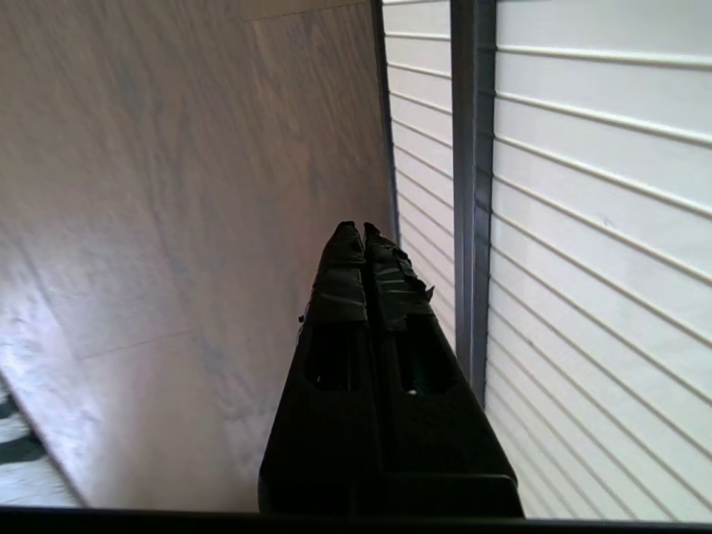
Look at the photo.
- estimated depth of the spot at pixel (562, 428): 26.4 centimeters
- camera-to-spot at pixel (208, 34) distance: 42.7 centimeters
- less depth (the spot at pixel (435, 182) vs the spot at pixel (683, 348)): the spot at pixel (683, 348)
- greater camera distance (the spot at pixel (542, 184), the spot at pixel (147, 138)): the spot at pixel (147, 138)
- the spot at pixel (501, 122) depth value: 24.6 centimeters
